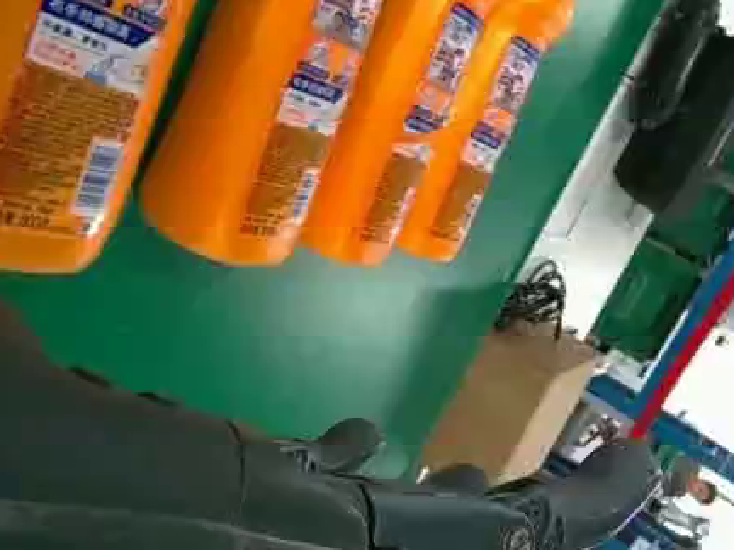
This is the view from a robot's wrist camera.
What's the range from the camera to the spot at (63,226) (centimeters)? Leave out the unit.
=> 30.7
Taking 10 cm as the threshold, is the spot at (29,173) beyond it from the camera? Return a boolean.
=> true
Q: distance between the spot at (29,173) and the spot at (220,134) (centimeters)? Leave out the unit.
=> 10.5
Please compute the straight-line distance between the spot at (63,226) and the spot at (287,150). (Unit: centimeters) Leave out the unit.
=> 12.2
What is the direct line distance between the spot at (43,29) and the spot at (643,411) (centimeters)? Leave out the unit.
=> 255.2
